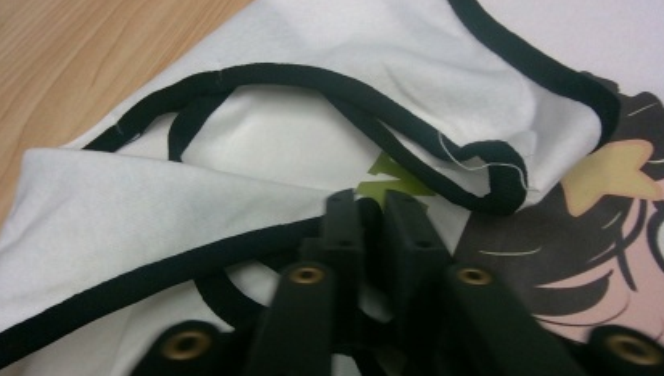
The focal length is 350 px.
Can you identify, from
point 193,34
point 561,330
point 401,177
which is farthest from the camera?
point 193,34

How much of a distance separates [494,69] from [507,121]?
0.02 metres

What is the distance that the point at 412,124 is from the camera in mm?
123

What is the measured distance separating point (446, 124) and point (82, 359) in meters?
0.14

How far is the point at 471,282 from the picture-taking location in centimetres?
6.6

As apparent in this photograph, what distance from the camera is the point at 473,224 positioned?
109 mm

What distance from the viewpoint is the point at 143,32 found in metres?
0.18

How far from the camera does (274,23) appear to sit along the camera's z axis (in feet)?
0.47

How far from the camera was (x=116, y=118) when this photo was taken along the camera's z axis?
5.77 inches

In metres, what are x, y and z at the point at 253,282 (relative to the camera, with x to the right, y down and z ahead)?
(-0.021, 0.025, 0.094)

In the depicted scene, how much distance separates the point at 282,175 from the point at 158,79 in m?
0.07

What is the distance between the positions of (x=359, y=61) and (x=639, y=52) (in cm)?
10.4

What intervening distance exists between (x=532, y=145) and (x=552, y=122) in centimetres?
1.1

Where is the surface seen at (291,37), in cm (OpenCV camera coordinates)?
(-1.6, -6.1, 14.1)

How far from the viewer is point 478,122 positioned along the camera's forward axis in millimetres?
122

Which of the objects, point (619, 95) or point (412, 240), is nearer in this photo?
point (412, 240)

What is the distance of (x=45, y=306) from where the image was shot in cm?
9.6

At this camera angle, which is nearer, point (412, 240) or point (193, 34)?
point (412, 240)

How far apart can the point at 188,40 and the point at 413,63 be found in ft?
0.36

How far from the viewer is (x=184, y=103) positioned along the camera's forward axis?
13.9 cm

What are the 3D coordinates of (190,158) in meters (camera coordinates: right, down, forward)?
(-0.054, -0.011, 0.132)

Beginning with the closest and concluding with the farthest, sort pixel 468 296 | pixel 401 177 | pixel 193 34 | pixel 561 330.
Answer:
pixel 468 296, pixel 561 330, pixel 401 177, pixel 193 34

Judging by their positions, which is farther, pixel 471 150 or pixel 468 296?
pixel 471 150
